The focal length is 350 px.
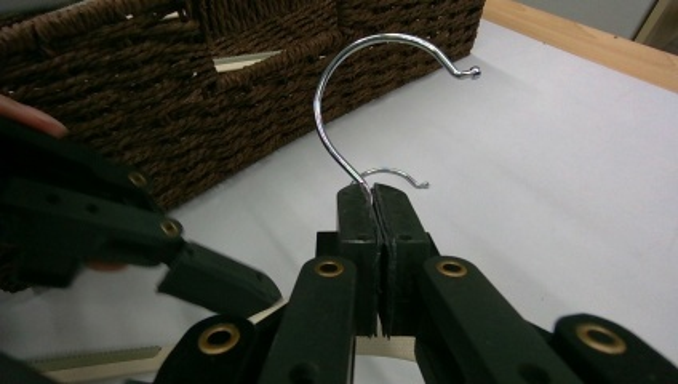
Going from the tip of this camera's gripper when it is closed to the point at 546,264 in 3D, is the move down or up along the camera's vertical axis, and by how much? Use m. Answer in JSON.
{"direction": "down", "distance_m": 0.030}

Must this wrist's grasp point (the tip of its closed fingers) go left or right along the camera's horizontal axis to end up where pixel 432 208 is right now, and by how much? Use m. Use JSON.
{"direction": "right", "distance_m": 0.049}

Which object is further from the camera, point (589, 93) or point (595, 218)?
point (589, 93)

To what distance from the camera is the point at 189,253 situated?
11.5 cm

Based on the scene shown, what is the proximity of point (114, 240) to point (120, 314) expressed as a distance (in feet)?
0.308

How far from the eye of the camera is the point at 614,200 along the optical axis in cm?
20.4

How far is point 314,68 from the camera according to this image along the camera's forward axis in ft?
0.712

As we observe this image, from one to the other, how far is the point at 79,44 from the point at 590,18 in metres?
1.447

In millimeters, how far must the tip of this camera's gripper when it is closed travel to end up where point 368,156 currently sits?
136

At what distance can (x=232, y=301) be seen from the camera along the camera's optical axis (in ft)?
0.378

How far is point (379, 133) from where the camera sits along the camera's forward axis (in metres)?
0.257

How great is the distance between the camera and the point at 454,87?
0.929 ft

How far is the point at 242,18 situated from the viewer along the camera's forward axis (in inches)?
6.73

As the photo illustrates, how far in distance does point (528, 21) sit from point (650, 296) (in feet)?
1.040

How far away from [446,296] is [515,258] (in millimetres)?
149

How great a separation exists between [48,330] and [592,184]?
1.049 feet

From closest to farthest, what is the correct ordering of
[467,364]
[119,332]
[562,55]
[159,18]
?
[467,364]
[159,18]
[119,332]
[562,55]

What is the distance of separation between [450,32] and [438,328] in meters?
0.272

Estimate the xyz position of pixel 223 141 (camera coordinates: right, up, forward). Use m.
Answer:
(-0.069, 0.031, 0.208)

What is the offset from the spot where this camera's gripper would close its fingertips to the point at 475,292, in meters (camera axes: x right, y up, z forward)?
(0.016, -0.009, -0.051)

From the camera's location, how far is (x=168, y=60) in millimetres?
163

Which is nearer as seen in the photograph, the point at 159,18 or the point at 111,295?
the point at 159,18

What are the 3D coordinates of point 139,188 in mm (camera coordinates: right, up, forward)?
(-64, 2, 112)

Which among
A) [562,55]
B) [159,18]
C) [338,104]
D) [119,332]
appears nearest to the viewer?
[159,18]

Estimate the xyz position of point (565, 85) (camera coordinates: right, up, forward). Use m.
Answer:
(0.180, 0.085, 0.273)

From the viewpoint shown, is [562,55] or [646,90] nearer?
[646,90]

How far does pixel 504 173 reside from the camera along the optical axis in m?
0.223
